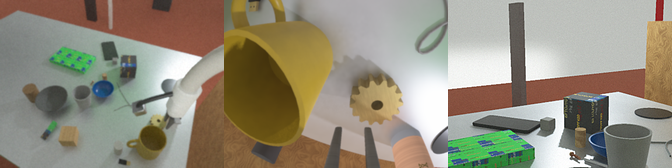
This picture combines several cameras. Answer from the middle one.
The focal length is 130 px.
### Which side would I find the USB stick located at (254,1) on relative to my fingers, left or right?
Left, as far as I can tell.

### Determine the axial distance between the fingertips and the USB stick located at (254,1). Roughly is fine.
4 cm ahead.

